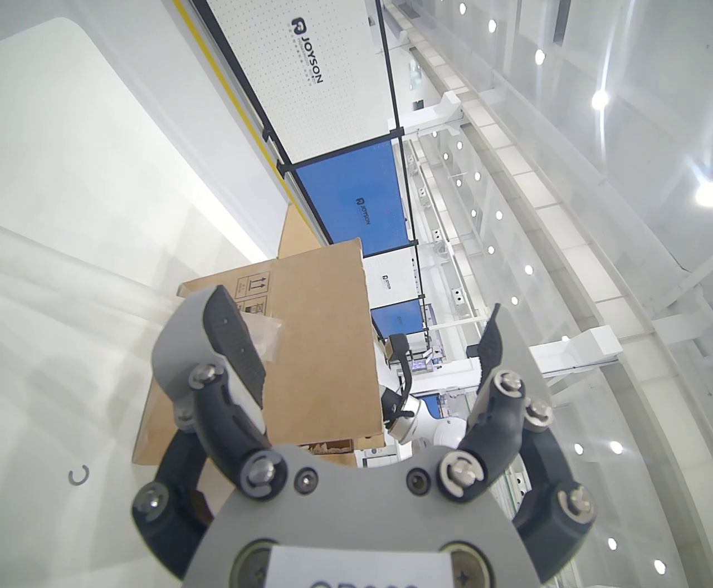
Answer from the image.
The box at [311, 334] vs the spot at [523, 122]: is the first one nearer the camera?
yes
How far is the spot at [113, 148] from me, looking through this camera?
From the viewpoint of this photo, the spot at [113, 148] is 0.32 meters away.
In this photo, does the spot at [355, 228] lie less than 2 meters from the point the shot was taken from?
no
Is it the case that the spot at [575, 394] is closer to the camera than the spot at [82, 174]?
no
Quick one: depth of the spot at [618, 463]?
In this image, the depth of the spot at [618, 463] is roughly 4.09 meters.
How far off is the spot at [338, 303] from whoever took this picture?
Measured from the camera, the spot at [338, 303] is 0.30 meters away.
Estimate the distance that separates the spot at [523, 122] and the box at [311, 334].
As the crow flies, the spot at [523, 122] to the box at [311, 334] is 7.23 meters.
